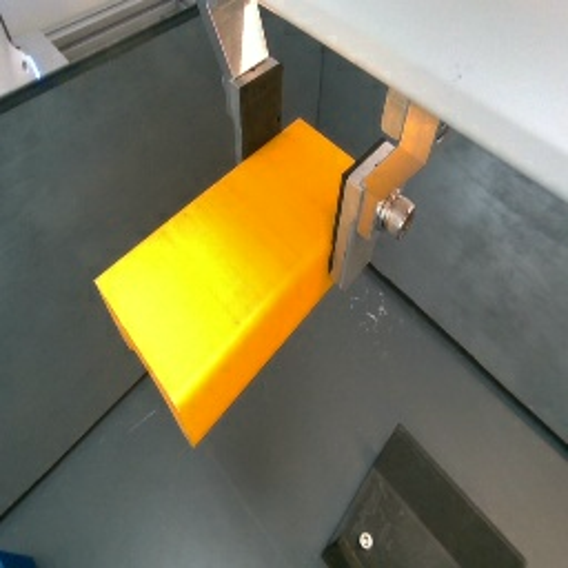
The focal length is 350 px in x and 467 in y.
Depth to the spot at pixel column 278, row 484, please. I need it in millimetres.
321 mm
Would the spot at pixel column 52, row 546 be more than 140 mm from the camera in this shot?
Yes
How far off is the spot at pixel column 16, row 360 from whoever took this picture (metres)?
0.290 m
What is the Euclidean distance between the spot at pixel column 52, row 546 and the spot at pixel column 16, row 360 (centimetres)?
12.1 cm
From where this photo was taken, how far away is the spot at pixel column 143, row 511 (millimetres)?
305 mm
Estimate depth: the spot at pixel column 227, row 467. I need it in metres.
0.325 m
